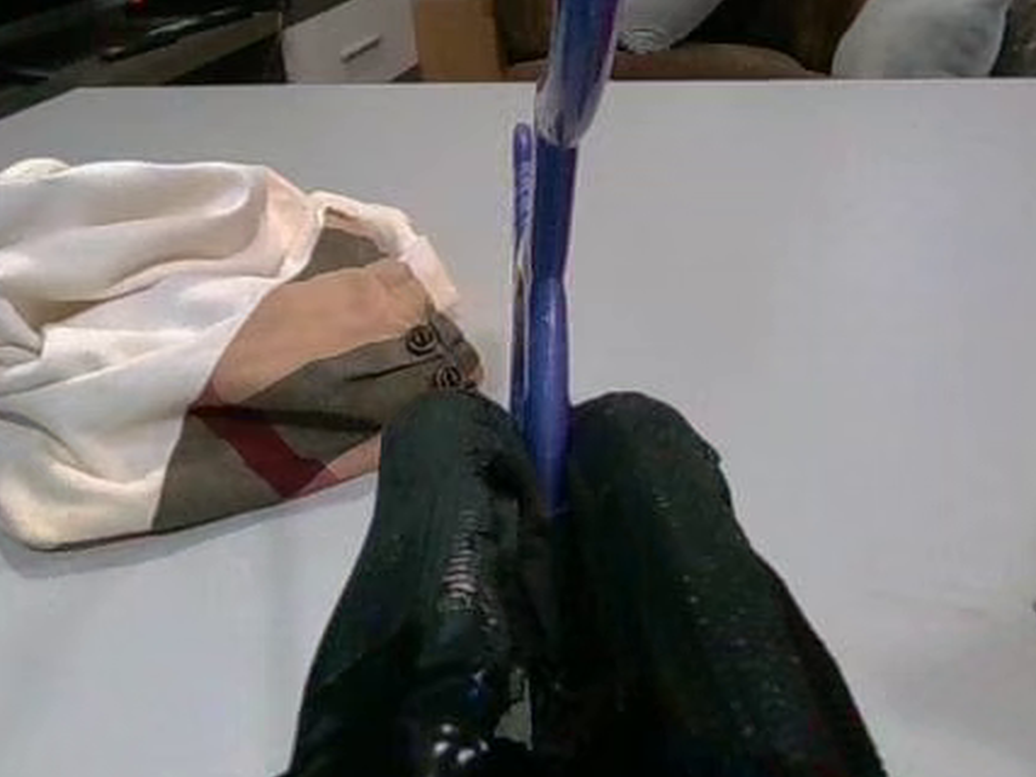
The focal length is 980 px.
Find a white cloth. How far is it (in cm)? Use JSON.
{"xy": [78, 299], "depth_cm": 34.3}
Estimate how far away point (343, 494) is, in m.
0.33
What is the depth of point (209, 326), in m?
0.33
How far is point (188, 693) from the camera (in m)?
0.26
